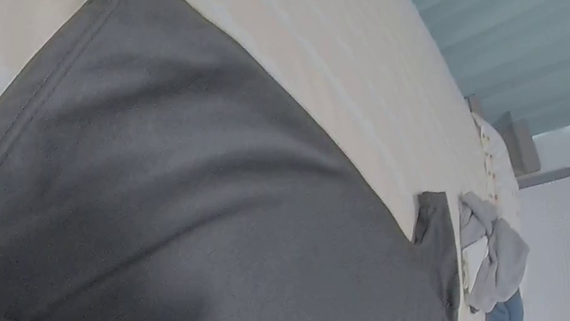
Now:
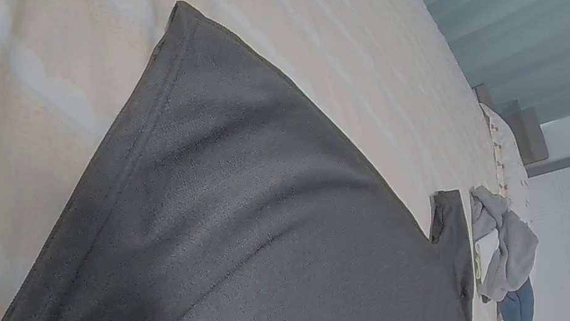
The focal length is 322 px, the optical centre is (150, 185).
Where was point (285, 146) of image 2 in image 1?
[232, 115]
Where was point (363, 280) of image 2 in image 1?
[330, 277]
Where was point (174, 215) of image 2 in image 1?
[79, 176]
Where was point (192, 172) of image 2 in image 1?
[108, 130]
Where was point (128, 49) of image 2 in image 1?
[53, 4]
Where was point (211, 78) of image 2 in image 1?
[145, 35]
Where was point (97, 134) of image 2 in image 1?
[2, 85]
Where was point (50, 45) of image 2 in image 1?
out of view
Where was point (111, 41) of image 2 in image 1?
out of view
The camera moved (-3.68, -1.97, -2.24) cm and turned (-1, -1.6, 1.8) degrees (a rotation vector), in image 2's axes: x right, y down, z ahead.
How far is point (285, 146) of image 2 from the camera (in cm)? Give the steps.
Match in image 1: (232, 115)
Lens distortion: too large to triangulate
Depth: about 20.2 cm
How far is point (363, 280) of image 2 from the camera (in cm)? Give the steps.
Match in image 1: (330, 277)
Lens distortion: too large to triangulate
Depth: about 22.3 cm
